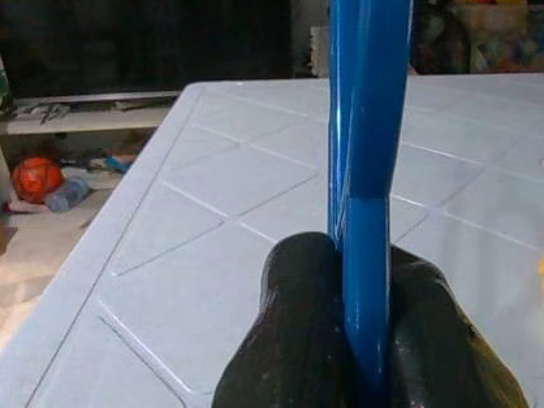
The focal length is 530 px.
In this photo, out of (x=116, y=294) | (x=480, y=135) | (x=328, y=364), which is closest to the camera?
(x=328, y=364)

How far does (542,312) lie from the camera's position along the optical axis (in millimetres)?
266

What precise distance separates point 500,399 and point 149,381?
20.3 centimetres

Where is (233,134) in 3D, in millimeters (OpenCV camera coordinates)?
(-40, -74, 581)

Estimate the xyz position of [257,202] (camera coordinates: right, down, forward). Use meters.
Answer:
(-0.011, -0.001, 0.412)

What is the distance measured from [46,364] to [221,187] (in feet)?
0.72

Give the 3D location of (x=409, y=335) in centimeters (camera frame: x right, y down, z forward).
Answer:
(1.8, 1.7, 6.6)

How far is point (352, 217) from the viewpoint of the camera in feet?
0.24

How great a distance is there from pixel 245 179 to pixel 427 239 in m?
0.17

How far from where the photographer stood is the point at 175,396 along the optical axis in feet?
0.74

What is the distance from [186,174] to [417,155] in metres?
0.21

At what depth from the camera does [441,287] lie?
0.07m

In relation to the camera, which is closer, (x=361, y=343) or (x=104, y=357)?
(x=361, y=343)

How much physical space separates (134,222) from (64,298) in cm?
9.6

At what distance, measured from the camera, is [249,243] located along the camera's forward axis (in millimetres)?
350

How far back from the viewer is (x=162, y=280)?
31.3 centimetres

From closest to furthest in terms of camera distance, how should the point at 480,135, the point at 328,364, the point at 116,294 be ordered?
the point at 328,364 → the point at 116,294 → the point at 480,135

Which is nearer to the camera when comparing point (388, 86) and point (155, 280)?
point (388, 86)

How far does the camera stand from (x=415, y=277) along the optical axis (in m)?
0.07

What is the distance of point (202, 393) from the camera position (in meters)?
0.23

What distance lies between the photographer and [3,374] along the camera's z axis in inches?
9.64

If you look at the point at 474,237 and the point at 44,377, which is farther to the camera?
the point at 474,237

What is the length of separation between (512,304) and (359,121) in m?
0.24
